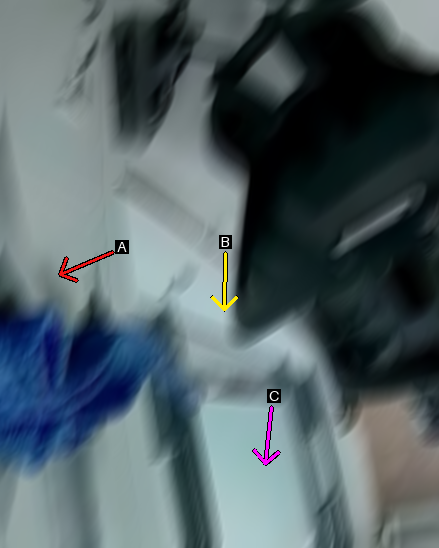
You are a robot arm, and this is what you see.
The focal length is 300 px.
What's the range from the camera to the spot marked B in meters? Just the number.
1.7
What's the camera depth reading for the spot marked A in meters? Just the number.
0.2
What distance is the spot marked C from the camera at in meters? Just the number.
1.7
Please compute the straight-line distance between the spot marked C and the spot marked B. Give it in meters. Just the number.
1.1
